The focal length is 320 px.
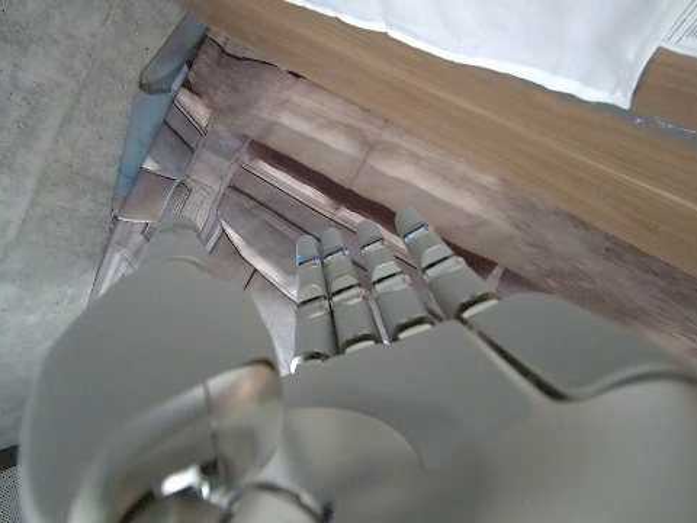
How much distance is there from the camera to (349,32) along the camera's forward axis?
462mm

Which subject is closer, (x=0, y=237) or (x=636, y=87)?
(x=636, y=87)

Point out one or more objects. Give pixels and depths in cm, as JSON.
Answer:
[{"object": "napkin", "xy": [503, 35], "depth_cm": 31.4}]

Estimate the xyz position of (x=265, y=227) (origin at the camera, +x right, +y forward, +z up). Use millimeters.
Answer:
(-195, 723, 72)

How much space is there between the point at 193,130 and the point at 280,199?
0.39 metres

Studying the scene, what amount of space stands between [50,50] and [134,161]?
27.9 centimetres

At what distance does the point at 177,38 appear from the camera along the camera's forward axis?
848mm

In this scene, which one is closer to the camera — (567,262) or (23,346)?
(567,262)

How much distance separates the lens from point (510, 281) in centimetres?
55.5

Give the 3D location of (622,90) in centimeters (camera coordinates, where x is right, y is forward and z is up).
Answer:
(20.8, 28.5, 12.1)

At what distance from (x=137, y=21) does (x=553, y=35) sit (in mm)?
927

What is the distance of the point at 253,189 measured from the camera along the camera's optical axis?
74.8 cm

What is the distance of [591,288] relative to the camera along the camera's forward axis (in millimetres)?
534

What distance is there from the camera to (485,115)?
1.485 feet

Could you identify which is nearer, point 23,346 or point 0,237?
point 0,237

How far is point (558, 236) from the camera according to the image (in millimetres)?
561

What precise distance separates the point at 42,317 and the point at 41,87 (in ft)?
2.15

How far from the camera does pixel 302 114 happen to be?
0.73 metres
